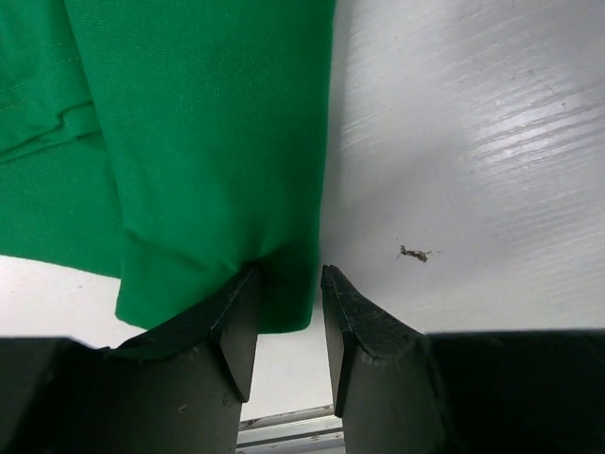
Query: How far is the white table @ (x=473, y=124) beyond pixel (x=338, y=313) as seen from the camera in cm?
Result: 3.7 cm
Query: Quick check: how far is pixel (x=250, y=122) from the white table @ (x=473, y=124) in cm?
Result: 7.9 cm
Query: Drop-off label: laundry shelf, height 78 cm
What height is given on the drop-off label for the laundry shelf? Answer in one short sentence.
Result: The label gives a height of 78 cm.
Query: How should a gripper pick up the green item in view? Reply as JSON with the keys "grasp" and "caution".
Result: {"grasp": "pinch a loose edge gently between the fingers and lift slowly", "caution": "avoid pressing the fingertips hard into the surface underneath"}
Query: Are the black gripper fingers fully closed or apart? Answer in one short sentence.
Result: The gripper fingers are apart, with a gap between their tips.
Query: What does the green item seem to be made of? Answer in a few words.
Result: Soft woven or knitted cloth
